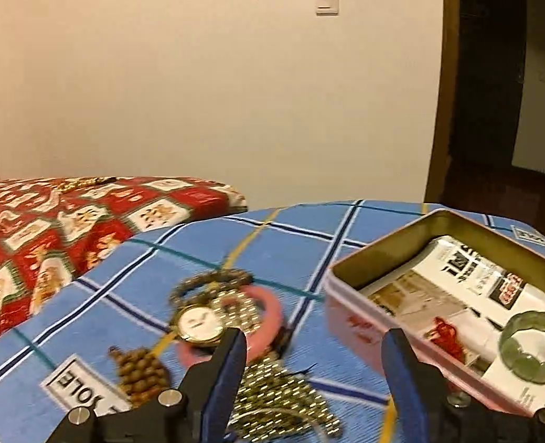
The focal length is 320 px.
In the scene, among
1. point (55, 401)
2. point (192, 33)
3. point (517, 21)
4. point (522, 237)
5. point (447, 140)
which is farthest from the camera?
point (517, 21)

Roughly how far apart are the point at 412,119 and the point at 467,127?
1.67 metres

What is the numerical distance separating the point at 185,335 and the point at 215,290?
0.04 m

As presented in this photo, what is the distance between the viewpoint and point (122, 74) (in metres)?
1.39

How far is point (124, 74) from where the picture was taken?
1.39 metres

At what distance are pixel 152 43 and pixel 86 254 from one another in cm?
133.3

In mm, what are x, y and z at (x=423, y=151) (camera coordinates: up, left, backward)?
(290, -586, -1162)

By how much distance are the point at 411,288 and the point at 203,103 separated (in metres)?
1.32

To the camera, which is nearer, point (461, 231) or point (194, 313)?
point (194, 313)

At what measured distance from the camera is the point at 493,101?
2.13 meters

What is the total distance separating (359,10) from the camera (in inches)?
39.12

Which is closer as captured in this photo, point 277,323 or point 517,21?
point 277,323

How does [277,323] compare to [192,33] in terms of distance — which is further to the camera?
[192,33]

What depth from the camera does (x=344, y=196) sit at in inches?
53.22

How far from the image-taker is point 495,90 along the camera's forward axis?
208.3cm

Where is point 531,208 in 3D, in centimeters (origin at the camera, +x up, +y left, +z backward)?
(16.3, -203.9, -196.6)

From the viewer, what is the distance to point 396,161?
1.22m

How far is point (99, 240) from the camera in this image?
0.36m

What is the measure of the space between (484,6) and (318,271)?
9.569 ft

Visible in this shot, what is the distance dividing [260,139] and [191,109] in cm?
36.0

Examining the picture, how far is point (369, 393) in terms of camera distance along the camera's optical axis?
0.16 m

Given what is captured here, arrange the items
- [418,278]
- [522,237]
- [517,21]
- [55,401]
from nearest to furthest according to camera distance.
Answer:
1. [55,401]
2. [418,278]
3. [522,237]
4. [517,21]

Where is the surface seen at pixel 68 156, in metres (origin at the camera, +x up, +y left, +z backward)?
(0.435, 1.301, -1.726)
